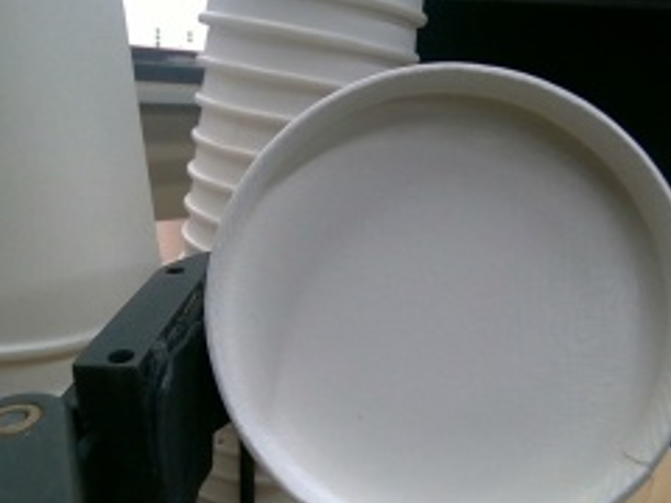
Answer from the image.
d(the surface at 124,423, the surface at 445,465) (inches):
1.7
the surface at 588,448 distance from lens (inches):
3.1
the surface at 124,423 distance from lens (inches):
2.9
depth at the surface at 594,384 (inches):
3.2
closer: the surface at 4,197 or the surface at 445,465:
surface at 445,465
